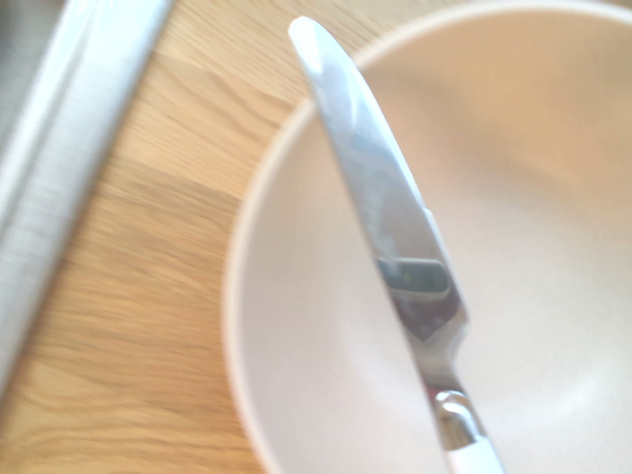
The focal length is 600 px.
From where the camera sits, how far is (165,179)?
28.4cm

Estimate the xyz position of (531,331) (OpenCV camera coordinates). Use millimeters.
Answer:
(101, 47, 283)

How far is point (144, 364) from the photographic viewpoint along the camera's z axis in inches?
11.09

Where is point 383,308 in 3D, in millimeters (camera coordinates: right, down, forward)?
(30, 36, 275)

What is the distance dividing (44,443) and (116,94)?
0.540ft

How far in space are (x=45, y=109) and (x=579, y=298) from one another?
0.854 ft

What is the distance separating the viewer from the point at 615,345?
0.919 ft

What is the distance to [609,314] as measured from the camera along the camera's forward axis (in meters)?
0.28

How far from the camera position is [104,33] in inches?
10.88

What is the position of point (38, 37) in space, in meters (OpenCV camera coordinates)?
(-0.127, -0.088, 0.274)

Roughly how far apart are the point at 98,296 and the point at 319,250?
4.26 inches

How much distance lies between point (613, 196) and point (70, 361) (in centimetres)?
25.7

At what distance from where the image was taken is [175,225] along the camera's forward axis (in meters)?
0.28

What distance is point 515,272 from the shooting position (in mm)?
283

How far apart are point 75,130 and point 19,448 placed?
0.15 meters

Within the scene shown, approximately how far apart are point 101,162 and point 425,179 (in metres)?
0.15

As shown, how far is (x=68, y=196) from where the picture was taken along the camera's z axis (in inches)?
10.82

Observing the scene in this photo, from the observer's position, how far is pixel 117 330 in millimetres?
281
